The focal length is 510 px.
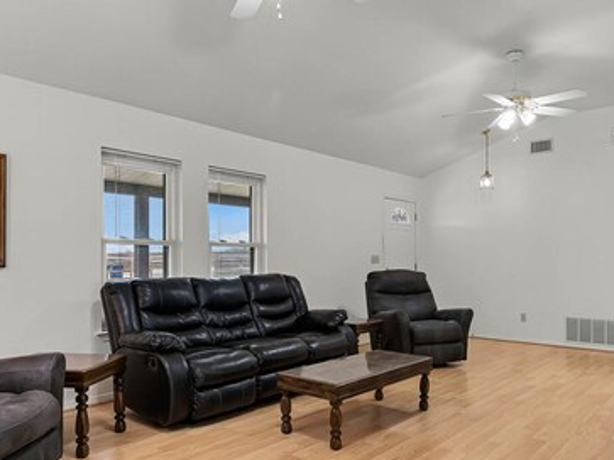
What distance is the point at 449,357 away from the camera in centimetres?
526

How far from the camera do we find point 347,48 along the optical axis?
4.33 metres

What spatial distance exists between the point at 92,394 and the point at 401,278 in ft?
11.7

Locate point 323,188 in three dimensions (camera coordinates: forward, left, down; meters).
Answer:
(6.31, -0.20, -0.49)

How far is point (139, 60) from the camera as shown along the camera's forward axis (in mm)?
3886

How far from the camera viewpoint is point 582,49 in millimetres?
4734

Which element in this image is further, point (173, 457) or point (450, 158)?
point (450, 158)

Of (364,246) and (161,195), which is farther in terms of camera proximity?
(364,246)

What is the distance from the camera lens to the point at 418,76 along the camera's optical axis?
197 inches

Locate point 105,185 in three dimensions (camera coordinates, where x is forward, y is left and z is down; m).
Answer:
(4.37, 1.73, -0.38)

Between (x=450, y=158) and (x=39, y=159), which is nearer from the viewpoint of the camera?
(x=39, y=159)

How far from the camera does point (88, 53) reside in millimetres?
3672

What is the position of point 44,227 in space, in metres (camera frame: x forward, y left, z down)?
(3.83, 2.00, -0.01)

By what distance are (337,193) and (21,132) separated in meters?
3.72

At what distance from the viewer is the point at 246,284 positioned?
4.72 m

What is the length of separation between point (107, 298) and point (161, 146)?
153 centimetres

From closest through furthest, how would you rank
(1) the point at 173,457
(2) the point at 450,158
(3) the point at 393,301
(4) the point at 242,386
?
(1) the point at 173,457
(4) the point at 242,386
(3) the point at 393,301
(2) the point at 450,158

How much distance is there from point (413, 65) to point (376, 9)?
3.35ft

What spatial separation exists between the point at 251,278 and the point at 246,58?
1.93 metres

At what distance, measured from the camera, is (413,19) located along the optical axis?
404 centimetres

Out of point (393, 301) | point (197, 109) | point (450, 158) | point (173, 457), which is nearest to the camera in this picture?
point (173, 457)

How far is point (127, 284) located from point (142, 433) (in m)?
1.15

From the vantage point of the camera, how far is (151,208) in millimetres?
4705
